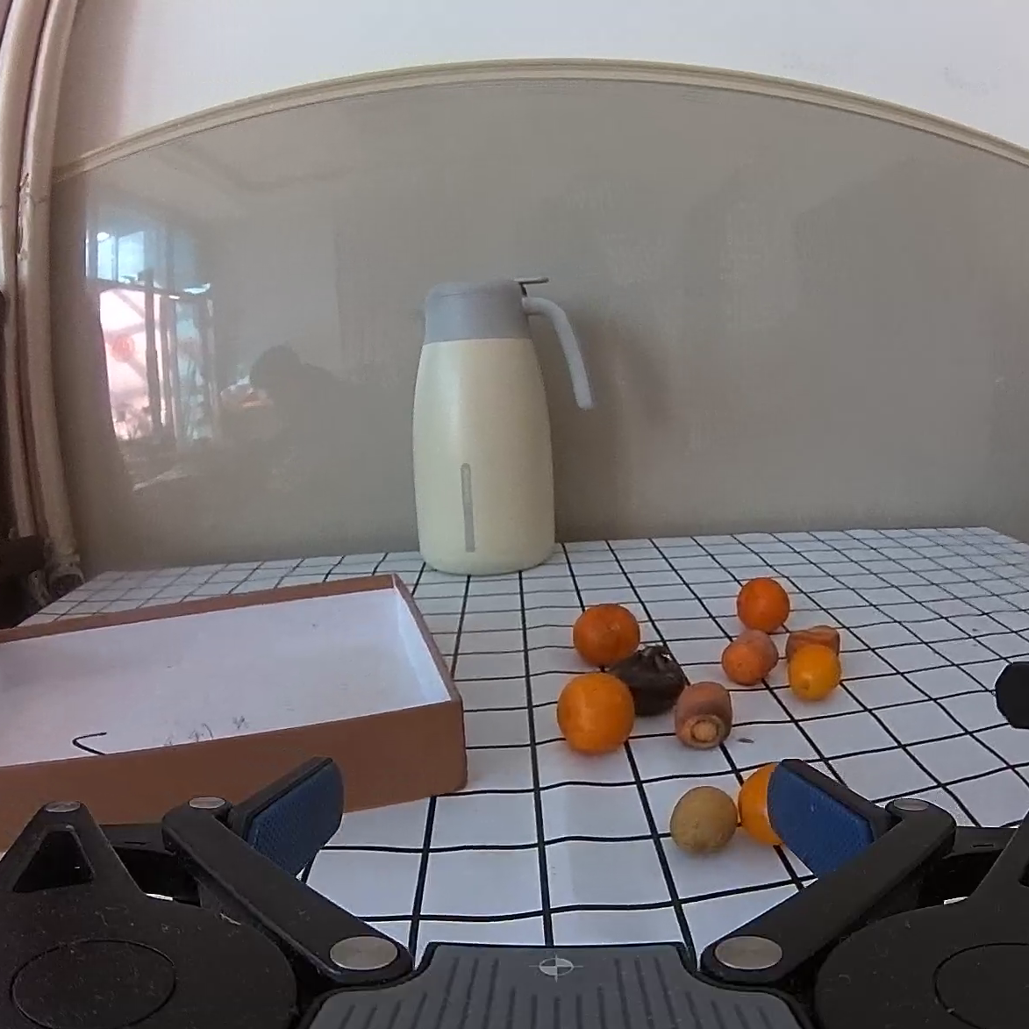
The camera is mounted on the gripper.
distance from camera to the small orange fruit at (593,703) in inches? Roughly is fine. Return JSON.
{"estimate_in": 12}
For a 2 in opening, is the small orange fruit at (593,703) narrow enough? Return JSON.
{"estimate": true}
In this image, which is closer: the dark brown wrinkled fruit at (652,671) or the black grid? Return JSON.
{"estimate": "black grid"}
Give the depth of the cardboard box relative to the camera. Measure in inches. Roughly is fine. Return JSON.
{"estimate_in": 14}
